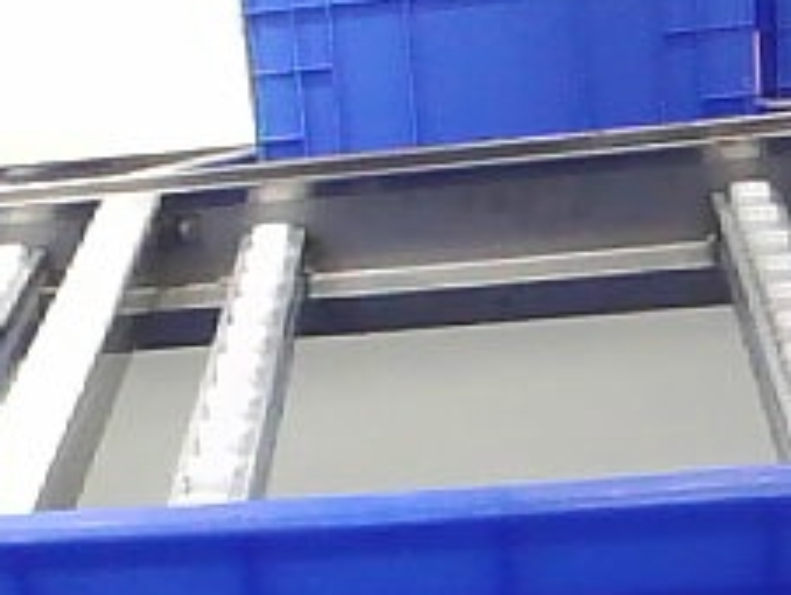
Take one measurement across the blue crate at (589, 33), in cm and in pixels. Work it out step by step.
Real size ≈ 42.0 cm
Opposite edges: (252, 72), (750, 16)
Size in the image = sqrt((750 - 252)^2 + (72 - 16)^2) = 501 px
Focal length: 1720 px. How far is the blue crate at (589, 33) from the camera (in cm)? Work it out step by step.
Depth = focal length * real size / size in the image = 1720 * 42.0 / 501 = 144.2 cm
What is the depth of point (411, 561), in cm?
46.8
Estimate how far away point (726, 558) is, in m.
0.460
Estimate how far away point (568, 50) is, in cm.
146.3
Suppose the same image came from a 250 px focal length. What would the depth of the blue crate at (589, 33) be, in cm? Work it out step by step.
Depth = focal length * real size / size in the image = 250 * 42.0 / 501 = 21.0 cm
